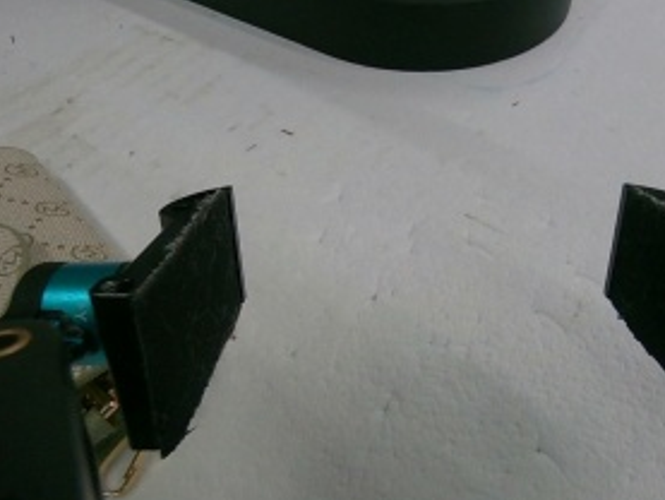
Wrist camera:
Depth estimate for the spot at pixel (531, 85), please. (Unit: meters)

approx. 0.207 meters

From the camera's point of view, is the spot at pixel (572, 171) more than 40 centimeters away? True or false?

false

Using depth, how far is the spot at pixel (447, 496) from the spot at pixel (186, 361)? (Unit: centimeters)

approx. 6.8 centimeters

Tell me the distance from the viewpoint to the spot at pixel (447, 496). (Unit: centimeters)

approx. 11.4 centimeters

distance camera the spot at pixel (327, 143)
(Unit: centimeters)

approx. 19.4 centimeters

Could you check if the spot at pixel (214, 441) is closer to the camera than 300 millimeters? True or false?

true

